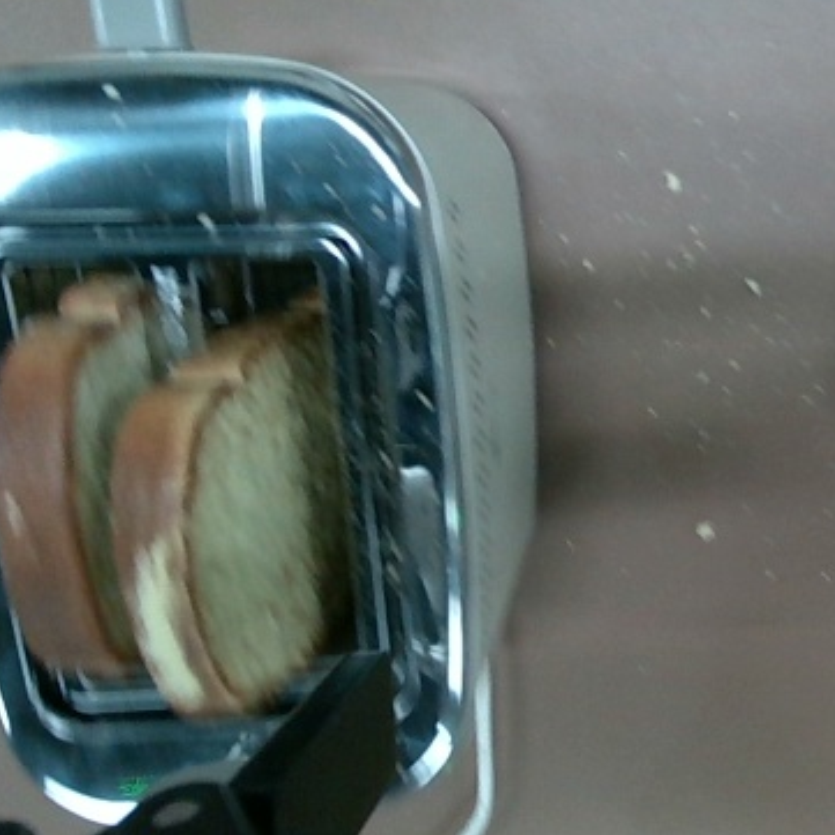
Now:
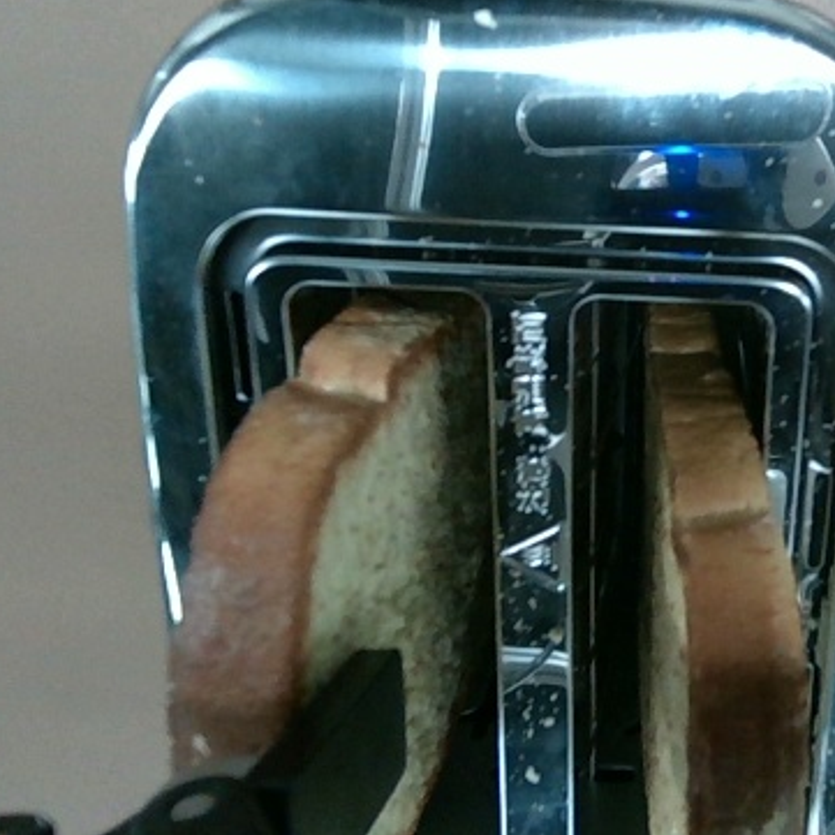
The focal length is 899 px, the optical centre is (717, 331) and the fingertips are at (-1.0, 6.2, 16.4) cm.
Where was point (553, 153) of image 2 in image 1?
[162, 170]
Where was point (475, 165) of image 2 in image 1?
[115, 179]
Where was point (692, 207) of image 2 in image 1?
[252, 198]
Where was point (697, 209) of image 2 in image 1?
[256, 199]
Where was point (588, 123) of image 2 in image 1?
[179, 151]
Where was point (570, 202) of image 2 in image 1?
[176, 199]
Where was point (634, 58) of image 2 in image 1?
[205, 111]
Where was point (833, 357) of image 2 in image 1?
[363, 287]
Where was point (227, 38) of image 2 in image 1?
out of view
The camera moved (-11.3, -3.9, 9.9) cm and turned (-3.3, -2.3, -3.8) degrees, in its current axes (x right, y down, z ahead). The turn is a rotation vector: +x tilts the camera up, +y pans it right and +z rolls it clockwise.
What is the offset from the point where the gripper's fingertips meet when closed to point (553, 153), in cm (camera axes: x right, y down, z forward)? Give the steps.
Match in image 1: (162, 170)
Lens distortion: small
With the camera's turn undone = (162, 170) rotated by (3.3, 2.3, 3.8) degrees = (217, 85)
Shift in x = 217 - 553 = -336 px
Pixels from centre = 217 - 717 = -500 px
Depth = (focal length * move right - pixels from centre * move ahead) / shift = (899 * (-11.3) - (-500) * 9.9) / (-336) = (-10158.7 - (-4950)) / (-336) = -5208.7 / (-336) = 15.5 cm
Right of the camera = (x - centre x) * depth / focal length = (553 - 717) * 15.5 / 899 = -2.8 cm
Down from the camera = (y - centre y) * depth / focal length = (153 - 331) * 15.5 / 899 = -3.1 cm
From the fingertips = (right, down, depth) - fingertips = (-2.8, -3.1, 15.5) - (-1.0, 6.2, 16.4) = (-1.8, -9.3, -0.9) cm
Would the fingertips close on that exact spot? no
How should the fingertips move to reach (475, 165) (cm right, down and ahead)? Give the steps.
Match in image 1: (115, 179)
Lens distortion: small
With the camera's turn undone = (115, 179) rotated by (3.3, 2.3, 3.8) degrees = (172, 92)
Shift in x = 172 - 475 = -303 px
Pixels from centre = 172 - 717 = -545 px
Depth = (focal length * move right - pixels from centre * move ahead) / shift = (899 * (-11.3) - (-545) * 9.9) / (-303) = (-10158.7 - (-5395.5)) / (-303) = -4763.2 / (-303) = 15.7 cm
Right of the camera = (x - centre x) * depth / focal length = (475 - 717) * 15.7 / 899 = -4.2 cm
Down from the camera = (y - centre y) * depth / focal length = (165 - 331) * 15.7 / 899 = -2.9 cm
From the fingertips = (right, down, depth) - fingertips = (-4.2, -2.9, 15.7) - (-1.0, 6.2, 16.4) = (-3.2, -9.1, -0.7) cm
Would the fingertips close on that exact spot? no
